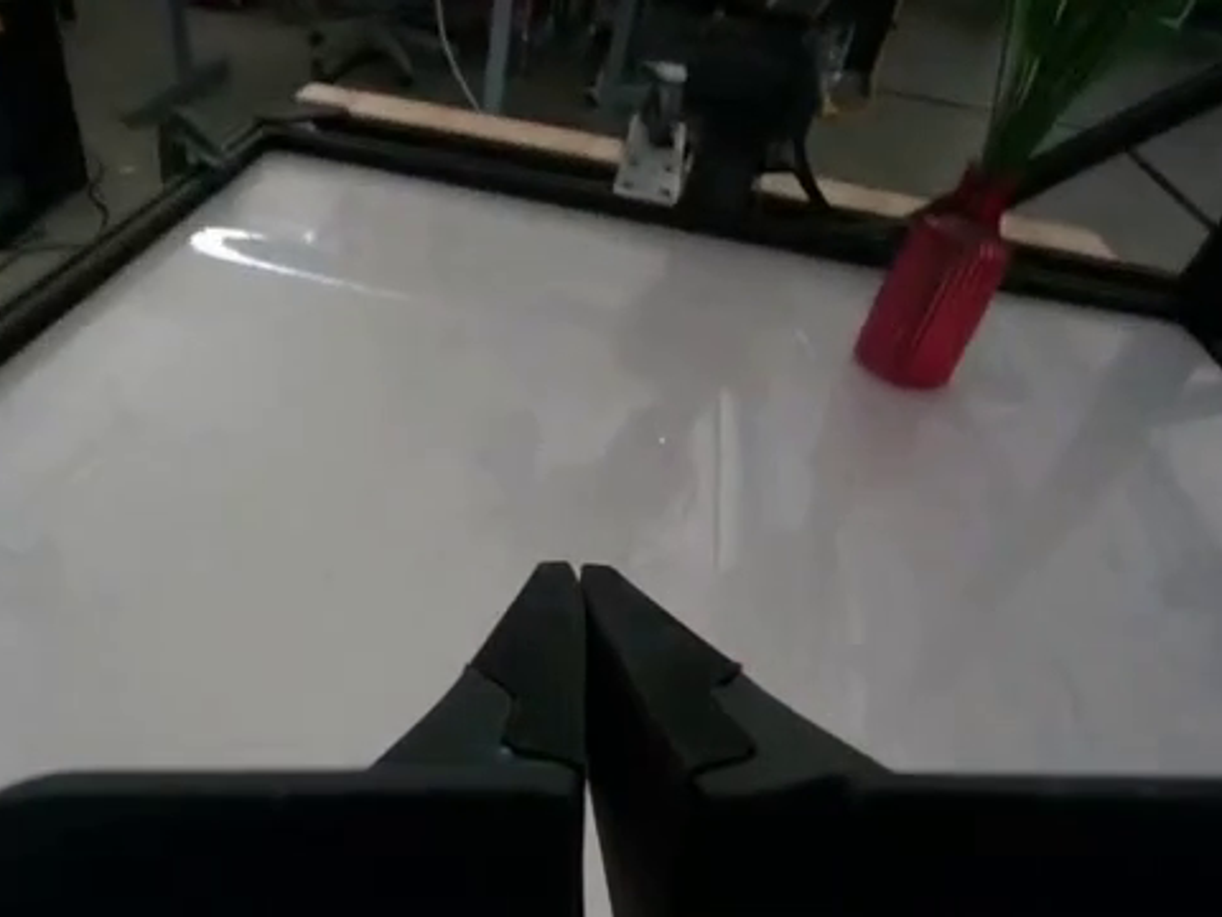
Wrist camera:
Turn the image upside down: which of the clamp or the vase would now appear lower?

the clamp

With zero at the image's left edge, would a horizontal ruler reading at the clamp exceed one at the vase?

no

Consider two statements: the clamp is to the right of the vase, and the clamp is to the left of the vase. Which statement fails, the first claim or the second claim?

the first claim

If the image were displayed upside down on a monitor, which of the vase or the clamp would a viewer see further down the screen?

the clamp

